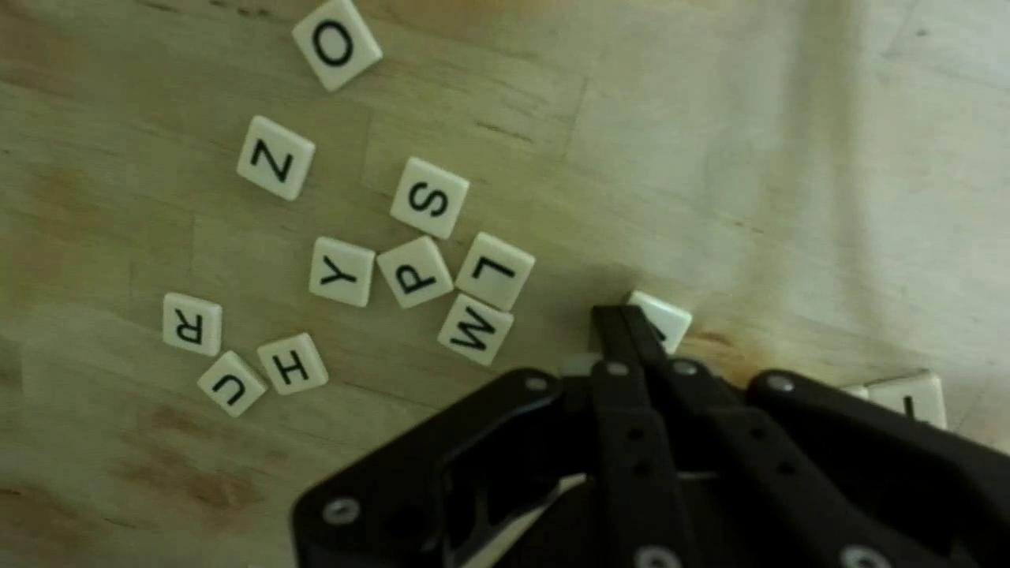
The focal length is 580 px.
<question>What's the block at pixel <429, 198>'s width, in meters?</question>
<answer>Best guess: 0.019 meters.</answer>
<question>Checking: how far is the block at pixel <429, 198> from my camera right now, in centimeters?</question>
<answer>Its depth is about 16.6 centimeters.</answer>
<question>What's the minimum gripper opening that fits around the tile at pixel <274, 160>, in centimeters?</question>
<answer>Approximately 2.0 centimeters.</answer>
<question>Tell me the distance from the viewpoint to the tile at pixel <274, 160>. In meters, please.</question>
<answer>I'd estimate 0.169 meters.</answer>
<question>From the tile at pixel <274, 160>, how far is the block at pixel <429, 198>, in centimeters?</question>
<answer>~4.7 centimeters</answer>
